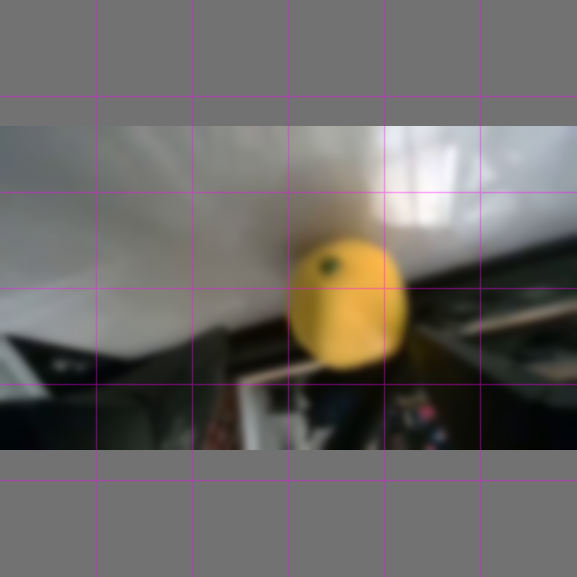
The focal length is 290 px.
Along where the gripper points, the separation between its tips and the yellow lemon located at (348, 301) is 0.7 centimetres.
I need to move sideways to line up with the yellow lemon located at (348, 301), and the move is 1.1 centimetres right.
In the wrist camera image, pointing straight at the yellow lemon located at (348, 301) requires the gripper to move up.
